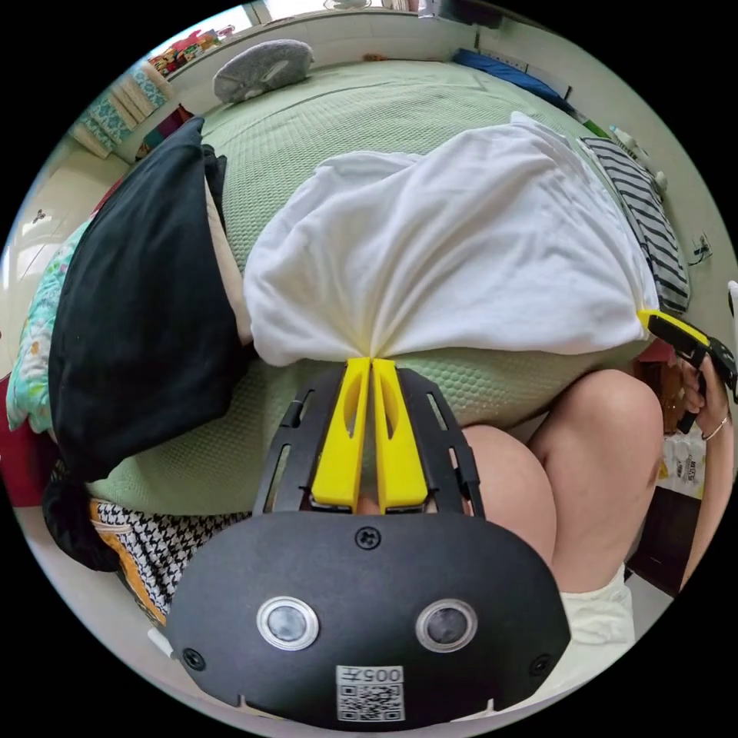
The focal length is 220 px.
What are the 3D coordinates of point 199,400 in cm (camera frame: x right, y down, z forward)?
(-14.4, 2.1, 14.4)

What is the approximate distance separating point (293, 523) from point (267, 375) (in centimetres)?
18.3

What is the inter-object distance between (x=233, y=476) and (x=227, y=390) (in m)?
0.14

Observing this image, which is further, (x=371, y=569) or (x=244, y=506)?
(x=244, y=506)

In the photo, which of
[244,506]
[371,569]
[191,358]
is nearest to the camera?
[371,569]

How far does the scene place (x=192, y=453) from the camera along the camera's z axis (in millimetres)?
203

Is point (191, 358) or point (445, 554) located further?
point (191, 358)

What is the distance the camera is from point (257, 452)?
21.2cm

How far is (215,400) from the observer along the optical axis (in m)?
0.15

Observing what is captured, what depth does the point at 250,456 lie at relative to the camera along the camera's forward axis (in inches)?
8.33

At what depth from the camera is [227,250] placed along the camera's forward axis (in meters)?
0.16

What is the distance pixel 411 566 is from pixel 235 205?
0.39m

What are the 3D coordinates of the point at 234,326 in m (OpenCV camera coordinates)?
(-0.117, -0.041, 0.159)

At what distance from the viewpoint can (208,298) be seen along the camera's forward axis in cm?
14.4

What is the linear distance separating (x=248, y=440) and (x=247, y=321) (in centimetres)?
12.8

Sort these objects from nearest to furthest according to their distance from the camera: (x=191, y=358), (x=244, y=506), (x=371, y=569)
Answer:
(x=371, y=569) → (x=191, y=358) → (x=244, y=506)

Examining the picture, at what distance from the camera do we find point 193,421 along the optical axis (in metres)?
0.14

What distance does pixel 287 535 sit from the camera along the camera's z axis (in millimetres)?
46

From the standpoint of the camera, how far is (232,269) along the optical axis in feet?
0.54

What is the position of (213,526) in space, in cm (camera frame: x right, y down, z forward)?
(-46.6, 44.0, 43.1)

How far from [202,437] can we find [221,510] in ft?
0.51

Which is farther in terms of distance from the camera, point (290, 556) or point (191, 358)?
point (191, 358)
